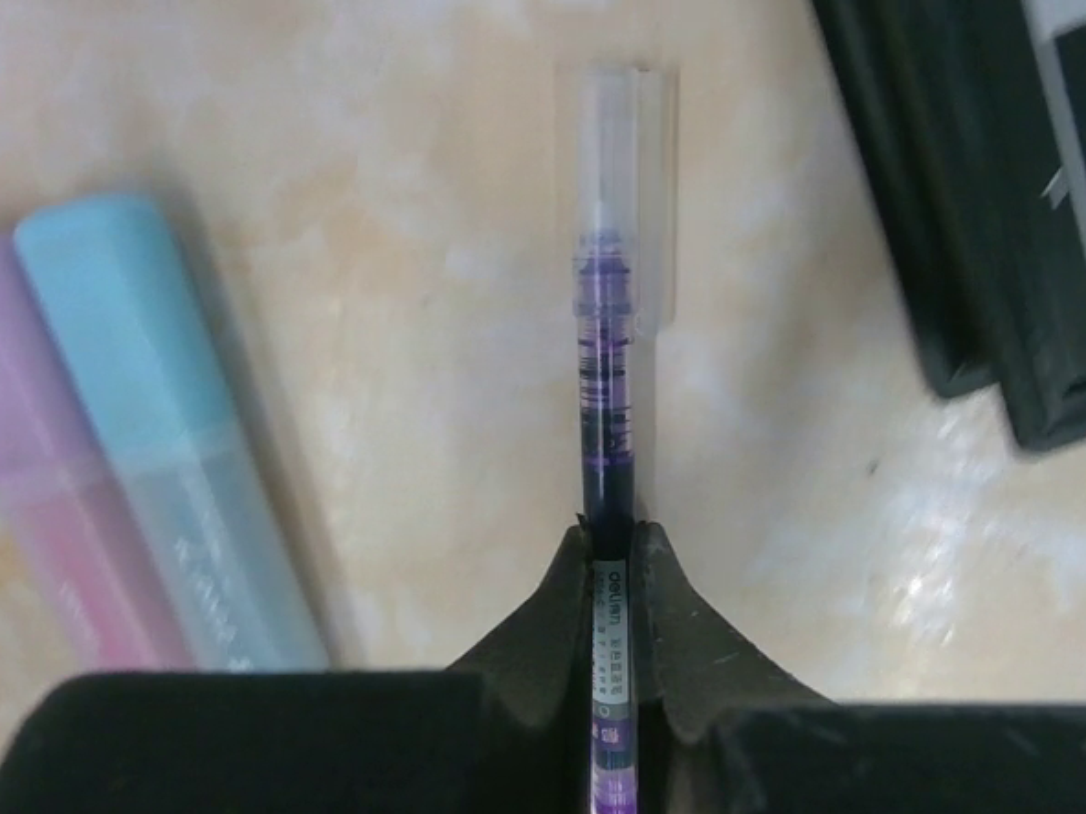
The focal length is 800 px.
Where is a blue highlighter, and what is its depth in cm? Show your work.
Pixel: (96, 246)
Opposite edges: (114, 467), (237, 417)
Apparent size = sqrt((237 - 114)^2 + (467 - 417)^2) = 133 px
True size: about 2.2 cm
Distance = focal length * true size / apparent size = 800 * 2.2 / 133 = 13.2 cm
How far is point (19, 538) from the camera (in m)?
0.144
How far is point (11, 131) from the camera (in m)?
0.140
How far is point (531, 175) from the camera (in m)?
0.137
